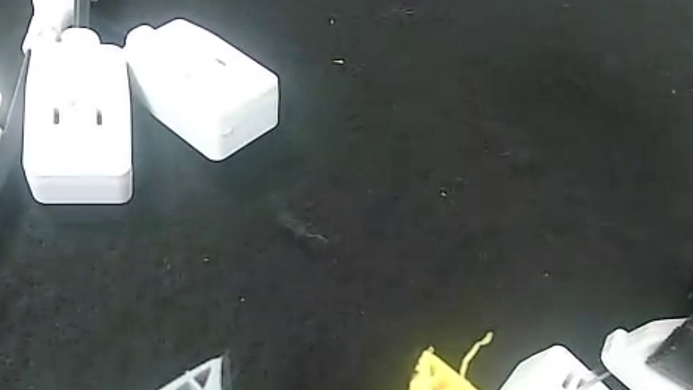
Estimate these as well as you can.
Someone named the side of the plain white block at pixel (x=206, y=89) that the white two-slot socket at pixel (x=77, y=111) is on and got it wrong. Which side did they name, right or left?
right
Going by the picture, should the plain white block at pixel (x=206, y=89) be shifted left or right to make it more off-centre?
left
